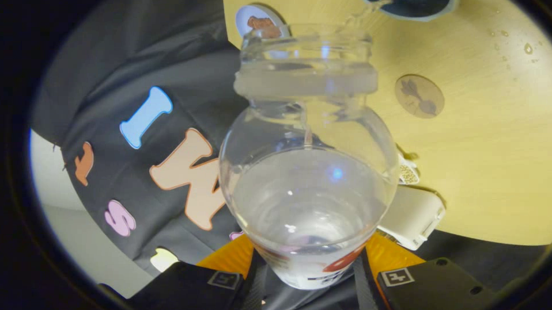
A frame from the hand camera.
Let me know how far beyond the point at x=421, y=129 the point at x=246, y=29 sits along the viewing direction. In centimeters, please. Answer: 13.4
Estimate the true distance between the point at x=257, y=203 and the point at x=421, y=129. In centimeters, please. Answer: 31.4
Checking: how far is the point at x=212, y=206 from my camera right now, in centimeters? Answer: 66.7
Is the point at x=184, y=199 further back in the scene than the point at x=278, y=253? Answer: yep
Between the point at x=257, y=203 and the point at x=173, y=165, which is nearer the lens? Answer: point at x=257, y=203
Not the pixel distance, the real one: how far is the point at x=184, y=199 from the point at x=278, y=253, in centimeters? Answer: 70.7
